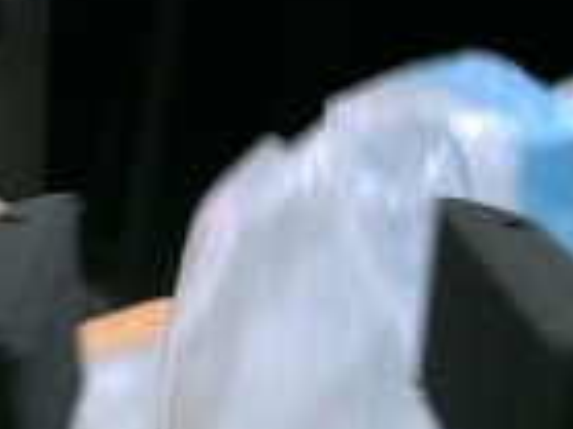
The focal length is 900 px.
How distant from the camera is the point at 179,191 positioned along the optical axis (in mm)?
1787

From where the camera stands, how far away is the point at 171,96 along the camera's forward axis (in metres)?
1.690

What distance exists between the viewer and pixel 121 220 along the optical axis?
190.7 cm

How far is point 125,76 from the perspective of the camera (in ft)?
5.978

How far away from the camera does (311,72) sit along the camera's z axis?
66.29 inches

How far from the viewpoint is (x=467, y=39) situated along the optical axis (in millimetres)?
1433

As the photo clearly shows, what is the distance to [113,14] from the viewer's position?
5.807ft

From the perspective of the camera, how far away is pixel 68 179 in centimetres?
192.3
